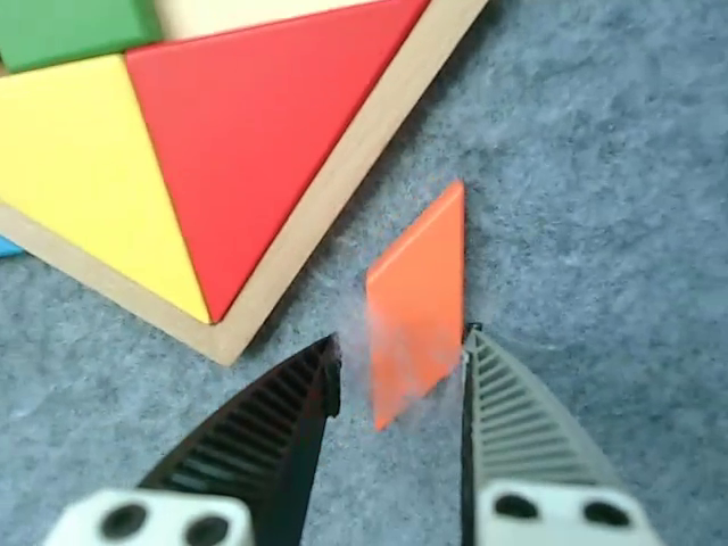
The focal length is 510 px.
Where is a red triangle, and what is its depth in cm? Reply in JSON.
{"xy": [248, 108], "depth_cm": 11.6}
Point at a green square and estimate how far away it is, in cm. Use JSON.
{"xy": [43, 33], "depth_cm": 11.2}
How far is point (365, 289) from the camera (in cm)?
14.3
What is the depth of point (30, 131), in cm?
12.2
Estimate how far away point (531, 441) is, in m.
0.087
